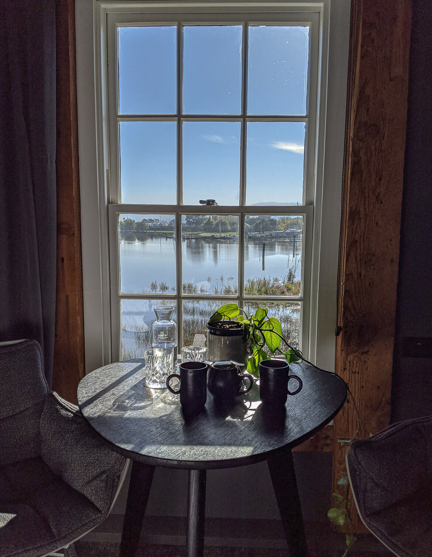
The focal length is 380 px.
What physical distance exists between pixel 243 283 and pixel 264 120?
736 mm

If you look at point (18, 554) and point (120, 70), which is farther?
point (120, 70)

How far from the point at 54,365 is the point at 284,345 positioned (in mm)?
1044

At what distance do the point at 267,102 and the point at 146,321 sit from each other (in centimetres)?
114

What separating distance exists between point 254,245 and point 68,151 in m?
0.91

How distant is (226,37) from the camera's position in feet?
5.54

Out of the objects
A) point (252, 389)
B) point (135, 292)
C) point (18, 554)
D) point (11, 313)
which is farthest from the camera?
point (135, 292)

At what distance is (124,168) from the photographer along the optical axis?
1.78 metres

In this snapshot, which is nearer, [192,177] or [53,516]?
[53,516]

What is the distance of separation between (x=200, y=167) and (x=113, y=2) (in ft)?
2.52

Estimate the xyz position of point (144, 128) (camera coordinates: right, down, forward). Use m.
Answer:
(-0.33, -0.69, 1.75)

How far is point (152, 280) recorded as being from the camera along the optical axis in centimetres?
181

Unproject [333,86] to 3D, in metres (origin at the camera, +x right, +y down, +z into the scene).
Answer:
(0.49, -0.80, 1.60)

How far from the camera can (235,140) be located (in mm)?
1743

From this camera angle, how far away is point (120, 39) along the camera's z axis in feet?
5.65

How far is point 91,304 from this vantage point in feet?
5.75

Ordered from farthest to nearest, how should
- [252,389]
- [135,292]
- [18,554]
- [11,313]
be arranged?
1. [135,292]
2. [11,313]
3. [252,389]
4. [18,554]

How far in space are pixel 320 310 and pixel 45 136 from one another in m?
1.36

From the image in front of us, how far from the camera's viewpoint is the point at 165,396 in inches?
46.6

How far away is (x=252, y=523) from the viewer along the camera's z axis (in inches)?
67.7

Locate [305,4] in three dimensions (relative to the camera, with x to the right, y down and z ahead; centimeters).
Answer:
(37, -114, 161)

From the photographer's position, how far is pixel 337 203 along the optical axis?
5.41 ft
